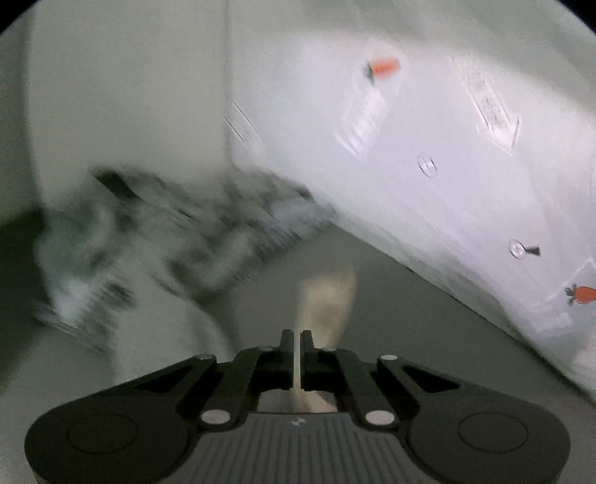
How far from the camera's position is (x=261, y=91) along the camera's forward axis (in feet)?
1.779

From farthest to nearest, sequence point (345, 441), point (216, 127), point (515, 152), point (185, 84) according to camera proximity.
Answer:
point (216, 127) > point (185, 84) > point (515, 152) > point (345, 441)

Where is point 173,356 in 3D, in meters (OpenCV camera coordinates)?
(-0.129, 0.090, 0.263)

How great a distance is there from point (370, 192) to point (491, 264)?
25.5 cm

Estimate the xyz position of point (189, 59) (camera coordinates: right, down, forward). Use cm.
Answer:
(-21.1, -41.7, 40.2)

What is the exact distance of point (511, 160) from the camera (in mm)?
279

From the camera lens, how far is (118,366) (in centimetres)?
25.1

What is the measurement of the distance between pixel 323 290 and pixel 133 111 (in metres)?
0.465

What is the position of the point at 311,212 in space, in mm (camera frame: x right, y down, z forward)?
(30, -113, 532)

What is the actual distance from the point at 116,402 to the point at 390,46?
1.699 ft

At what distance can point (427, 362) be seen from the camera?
0.331m

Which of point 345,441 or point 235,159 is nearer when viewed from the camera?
point 345,441

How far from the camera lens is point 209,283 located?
1.214ft

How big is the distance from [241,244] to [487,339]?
1.391ft

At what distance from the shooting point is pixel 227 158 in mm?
619

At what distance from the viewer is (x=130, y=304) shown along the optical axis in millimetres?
284

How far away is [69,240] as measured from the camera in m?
0.325

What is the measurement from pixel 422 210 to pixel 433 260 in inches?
3.66

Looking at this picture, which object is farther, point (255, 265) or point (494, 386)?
point (255, 265)

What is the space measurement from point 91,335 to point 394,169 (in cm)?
52.8

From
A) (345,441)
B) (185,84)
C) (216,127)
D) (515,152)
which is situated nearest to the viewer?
(345,441)

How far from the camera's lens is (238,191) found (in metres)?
0.429

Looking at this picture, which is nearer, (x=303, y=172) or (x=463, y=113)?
(x=463, y=113)
